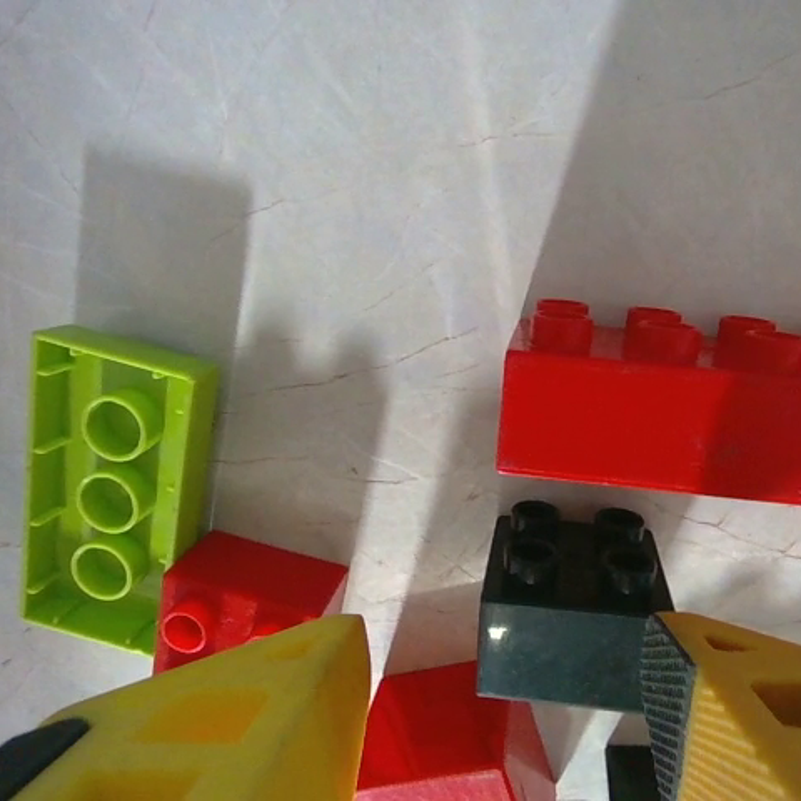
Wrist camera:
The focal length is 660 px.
If the long red brick located at <721, 418> gets towed away from the middle of the image, which side goes last, left or right? -> left
To centre the black two-by-two brick located at <574, 609> by trimming the frame, which side should I trim, left or right? -> left
Sliding the long red brick located at <721, 418> straight sideways out of the frame, which way is the longer trip, left or right? -> left
